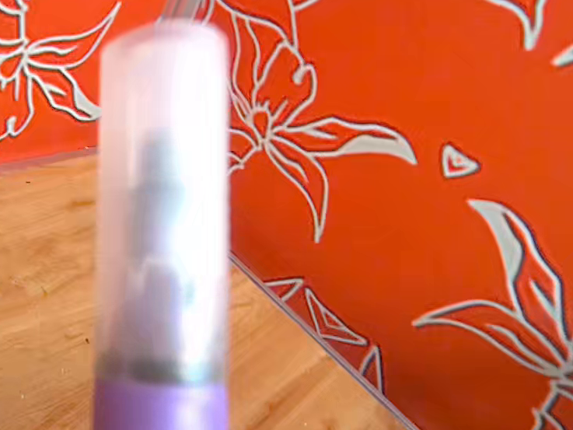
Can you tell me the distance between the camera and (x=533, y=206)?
0.670 m

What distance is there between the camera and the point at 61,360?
1.579 feet

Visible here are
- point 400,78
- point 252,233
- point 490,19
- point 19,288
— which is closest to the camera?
point 19,288

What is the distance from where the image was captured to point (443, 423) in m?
0.764

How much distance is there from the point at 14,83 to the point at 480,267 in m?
0.618

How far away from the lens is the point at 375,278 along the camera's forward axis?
0.769 meters

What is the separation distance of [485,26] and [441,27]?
0.043 meters

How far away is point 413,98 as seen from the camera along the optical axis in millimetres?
704

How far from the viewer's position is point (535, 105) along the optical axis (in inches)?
25.71

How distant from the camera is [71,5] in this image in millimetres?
647

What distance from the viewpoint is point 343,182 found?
76.2cm

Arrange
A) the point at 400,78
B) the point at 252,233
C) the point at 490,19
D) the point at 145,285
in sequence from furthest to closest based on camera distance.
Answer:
the point at 252,233
the point at 400,78
the point at 490,19
the point at 145,285

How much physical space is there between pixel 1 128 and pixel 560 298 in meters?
0.704

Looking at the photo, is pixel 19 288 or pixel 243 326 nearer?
pixel 19 288

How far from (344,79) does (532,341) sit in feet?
1.198

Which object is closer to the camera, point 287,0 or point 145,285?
point 145,285

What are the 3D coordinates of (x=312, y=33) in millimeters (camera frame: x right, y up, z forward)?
(24, 222, 742)

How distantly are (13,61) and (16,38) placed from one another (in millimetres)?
29

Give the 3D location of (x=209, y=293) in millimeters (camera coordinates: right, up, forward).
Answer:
(-8, -7, 52)

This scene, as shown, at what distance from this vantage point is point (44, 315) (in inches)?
20.08

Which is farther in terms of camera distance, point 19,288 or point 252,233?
point 252,233

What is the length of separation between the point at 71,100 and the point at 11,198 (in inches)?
7.38

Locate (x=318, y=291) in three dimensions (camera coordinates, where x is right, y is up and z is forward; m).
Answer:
(0.039, -0.106, 0.810)
